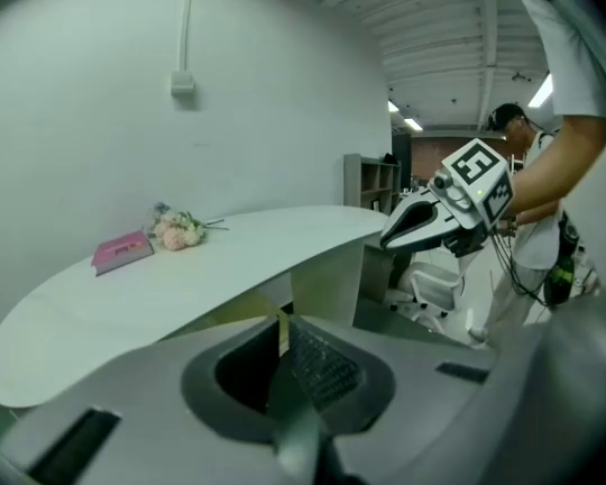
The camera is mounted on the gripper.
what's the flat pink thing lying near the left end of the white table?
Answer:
a pink book
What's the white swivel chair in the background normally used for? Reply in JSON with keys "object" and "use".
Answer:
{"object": "swivel chair", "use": "sitting at a desk or table"}
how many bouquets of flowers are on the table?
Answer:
one
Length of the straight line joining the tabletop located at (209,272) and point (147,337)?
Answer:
15.2 centimetres
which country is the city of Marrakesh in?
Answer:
Marrakesh is in Morocco.
